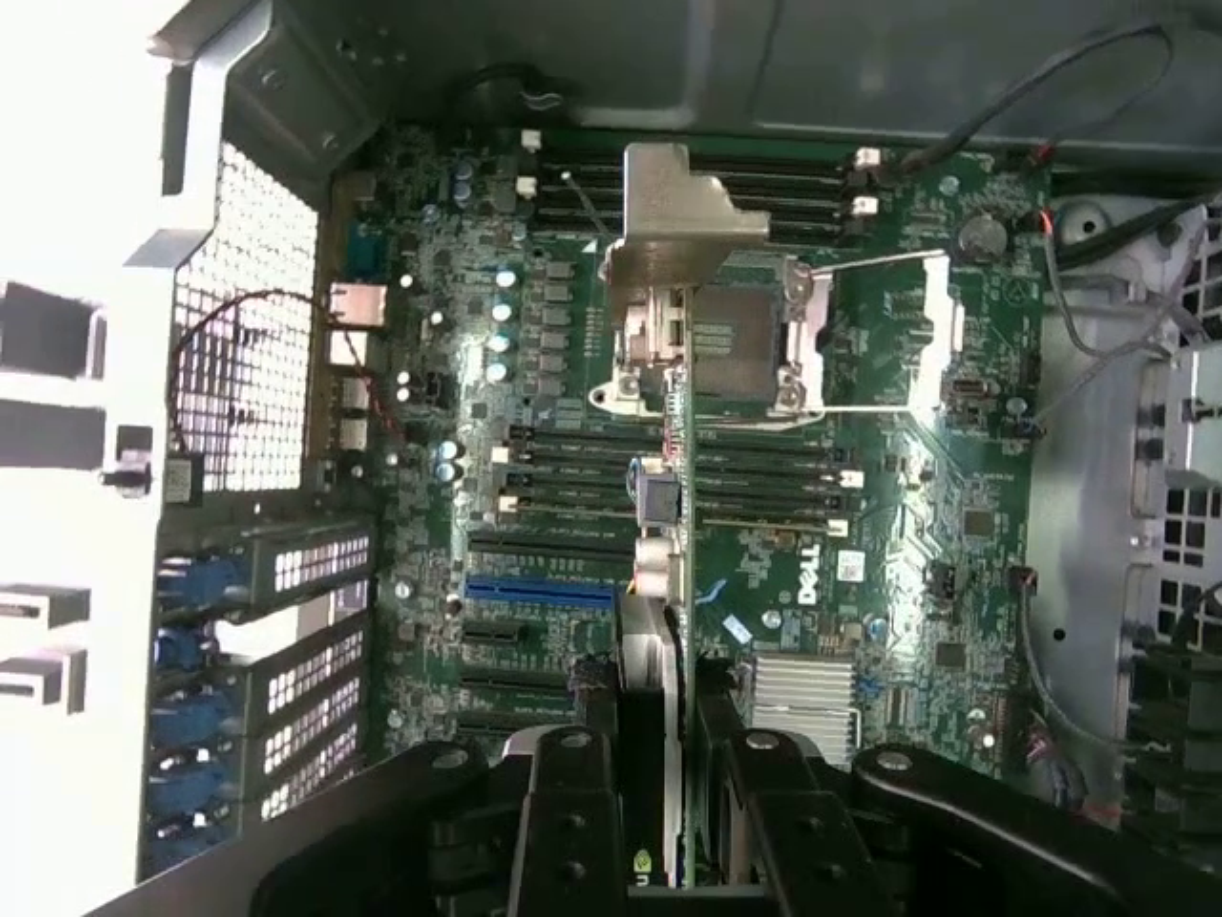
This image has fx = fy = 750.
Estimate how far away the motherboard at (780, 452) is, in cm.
32.6
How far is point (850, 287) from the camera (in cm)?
32.9
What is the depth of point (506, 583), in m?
0.333
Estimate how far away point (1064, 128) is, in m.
0.305
